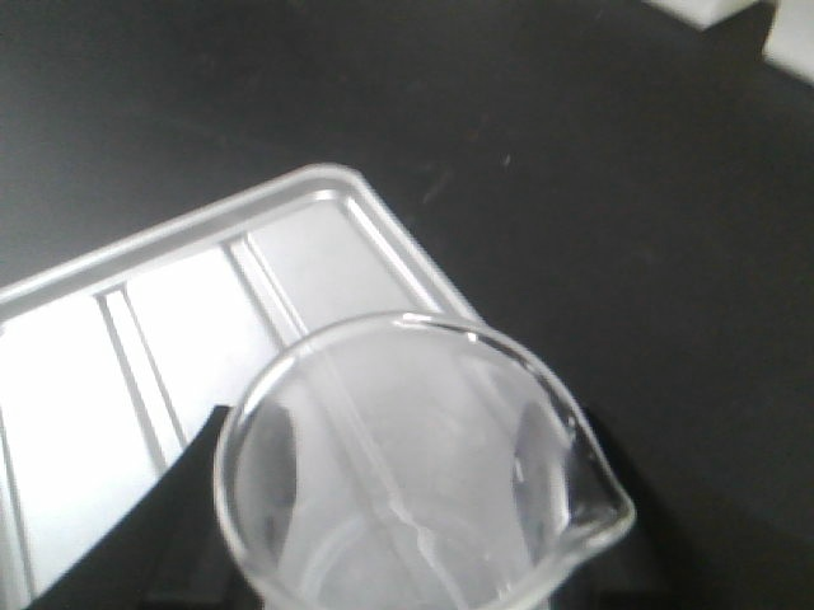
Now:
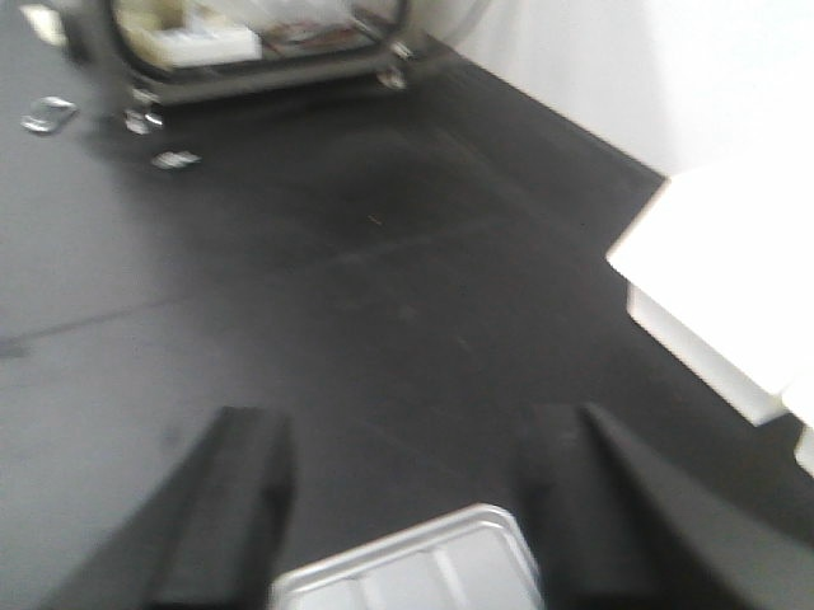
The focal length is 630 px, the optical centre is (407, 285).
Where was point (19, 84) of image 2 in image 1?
out of view
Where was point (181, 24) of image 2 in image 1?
out of view
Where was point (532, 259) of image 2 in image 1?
out of view
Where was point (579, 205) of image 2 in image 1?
out of view
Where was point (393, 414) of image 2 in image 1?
[194, 97]
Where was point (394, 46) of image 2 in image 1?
out of view
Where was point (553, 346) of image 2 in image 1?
out of view
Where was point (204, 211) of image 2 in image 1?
out of view
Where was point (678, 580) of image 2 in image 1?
on the gripper
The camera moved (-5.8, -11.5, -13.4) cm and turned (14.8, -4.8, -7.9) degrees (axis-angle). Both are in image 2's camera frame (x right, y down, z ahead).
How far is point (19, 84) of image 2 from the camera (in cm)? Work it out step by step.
In image 1: out of view, so can't triangulate
Depth by eye ≈ 97.6 cm
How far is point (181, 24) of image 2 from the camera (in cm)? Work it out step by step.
In image 1: out of view, so can't triangulate
Depth by eye ≈ 93.5 cm
